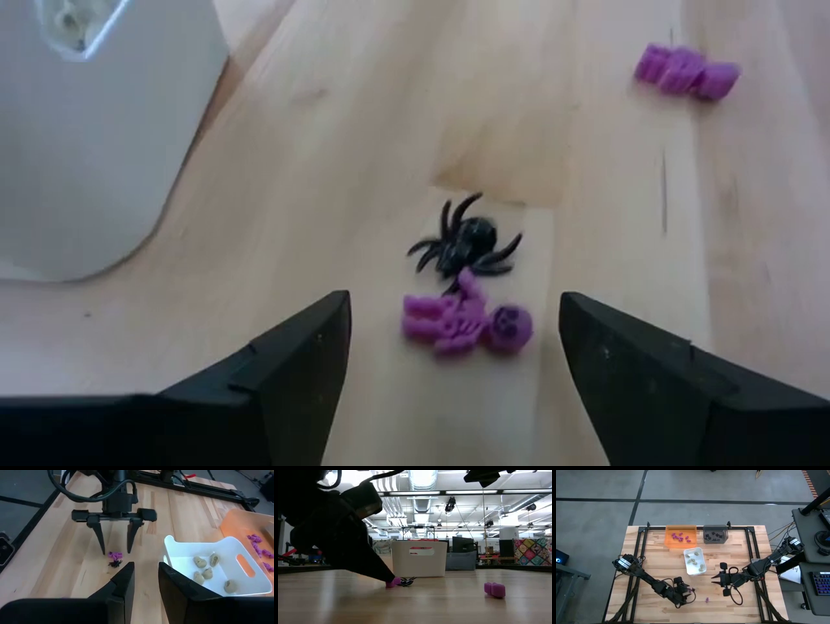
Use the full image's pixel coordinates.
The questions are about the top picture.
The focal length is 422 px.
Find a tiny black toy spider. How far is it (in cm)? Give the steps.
Location: (464, 243)
Endpoints: (440, 226), (503, 273)
Size in the image = √((503 - 440)² + (273 - 226)²) = 79 px
True size ≈ 2.4 cm
Depth = focal length · true size / size in the image = 422 · 2.4 / 79 = 12.8 cm
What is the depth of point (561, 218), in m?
0.136
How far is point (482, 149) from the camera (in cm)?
15.1
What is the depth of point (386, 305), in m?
0.121
